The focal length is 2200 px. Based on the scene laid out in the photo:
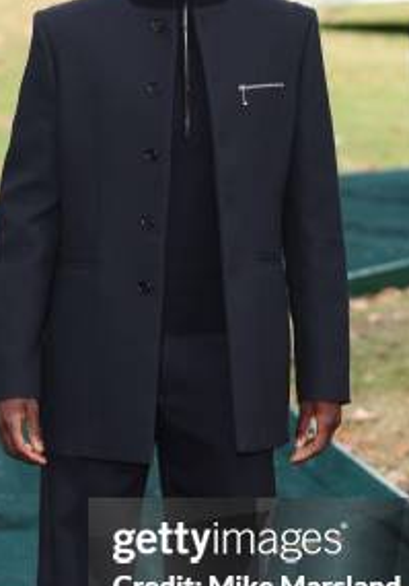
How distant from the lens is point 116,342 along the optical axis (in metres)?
4.17

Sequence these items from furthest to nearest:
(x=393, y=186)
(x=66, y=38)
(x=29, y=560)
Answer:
(x=393, y=186) → (x=29, y=560) → (x=66, y=38)

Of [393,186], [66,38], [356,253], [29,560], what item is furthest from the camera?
[393,186]

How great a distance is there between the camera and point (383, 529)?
697 centimetres

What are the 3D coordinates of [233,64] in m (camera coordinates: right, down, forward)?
(0.05, -0.43, 4.19)

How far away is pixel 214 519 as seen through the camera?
4315 mm

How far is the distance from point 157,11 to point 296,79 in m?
0.30

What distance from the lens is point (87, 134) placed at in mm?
4162

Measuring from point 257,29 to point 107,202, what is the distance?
1.43 ft

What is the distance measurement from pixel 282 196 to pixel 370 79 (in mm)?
19701

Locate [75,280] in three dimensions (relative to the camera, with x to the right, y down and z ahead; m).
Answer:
(-0.25, -0.02, 4.22)

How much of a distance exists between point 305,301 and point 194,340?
0.80 feet

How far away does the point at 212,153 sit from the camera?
4173mm

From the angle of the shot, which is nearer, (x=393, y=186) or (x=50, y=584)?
(x=50, y=584)

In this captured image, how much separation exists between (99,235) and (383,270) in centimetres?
732

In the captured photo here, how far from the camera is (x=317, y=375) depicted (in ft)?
14.1

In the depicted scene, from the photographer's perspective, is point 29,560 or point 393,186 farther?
point 393,186

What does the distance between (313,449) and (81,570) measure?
0.51 m

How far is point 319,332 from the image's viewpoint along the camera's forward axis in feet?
14.1

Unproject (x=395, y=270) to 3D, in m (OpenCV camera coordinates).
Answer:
(0.99, -0.12, 11.47)

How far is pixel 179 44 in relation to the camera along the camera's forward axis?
419cm

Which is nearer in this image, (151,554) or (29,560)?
(151,554)

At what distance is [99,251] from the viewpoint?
4180mm
